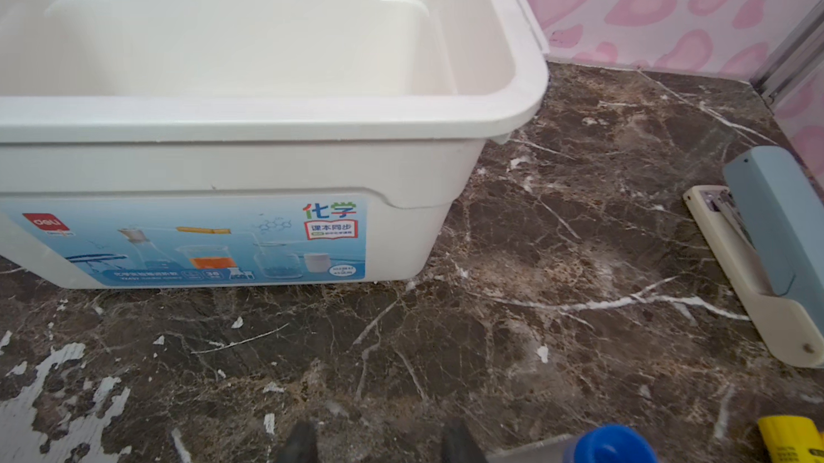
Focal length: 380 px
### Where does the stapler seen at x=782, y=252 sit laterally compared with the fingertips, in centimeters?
28.9 cm right

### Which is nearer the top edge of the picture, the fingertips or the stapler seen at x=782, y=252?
the stapler seen at x=782, y=252

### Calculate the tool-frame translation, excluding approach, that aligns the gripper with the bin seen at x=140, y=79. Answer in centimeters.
21.2 cm left, 4.7 cm up

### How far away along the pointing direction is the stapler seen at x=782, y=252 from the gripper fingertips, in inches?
6.4 in

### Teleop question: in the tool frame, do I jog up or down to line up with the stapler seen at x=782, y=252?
down

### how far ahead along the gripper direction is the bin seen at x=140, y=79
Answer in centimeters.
30.5 cm

